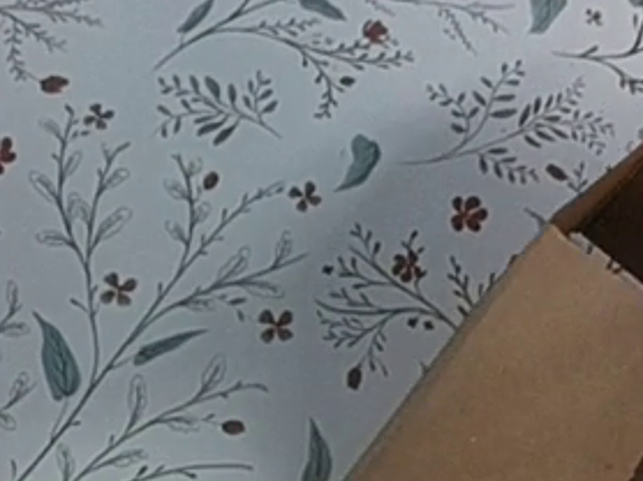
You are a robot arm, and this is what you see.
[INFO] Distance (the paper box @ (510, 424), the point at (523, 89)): 19.9 centimeters.
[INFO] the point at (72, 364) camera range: 28.5 centimeters.
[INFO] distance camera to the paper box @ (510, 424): 19.5 centimeters.
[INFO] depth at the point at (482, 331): 20.2 centimeters.
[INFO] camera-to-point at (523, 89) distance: 35.0 centimeters.
